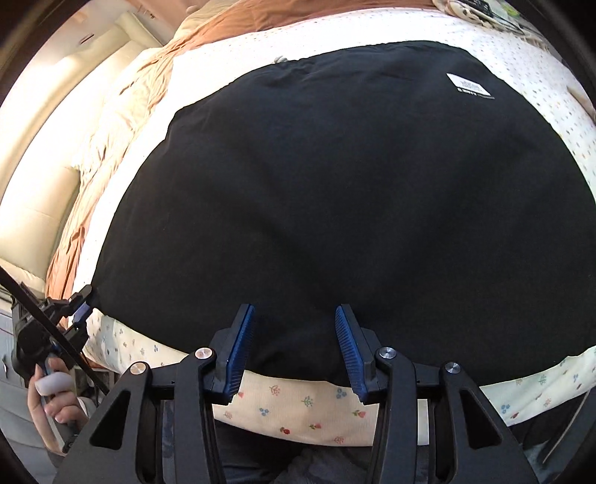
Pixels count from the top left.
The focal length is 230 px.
Of point [437, 214] and point [352, 146], which is a longer way from the camera? -> Point [352, 146].
How far is point [117, 359] from where the picture was taken? A rough figure will do. Write numbers in words. -> Eight inches.
Okay, point [308, 149] versus point [437, 233]: which one's closer to the camera? -> Point [437, 233].
is point [312, 130] further away than 15 inches from cam
True or false? -> False.
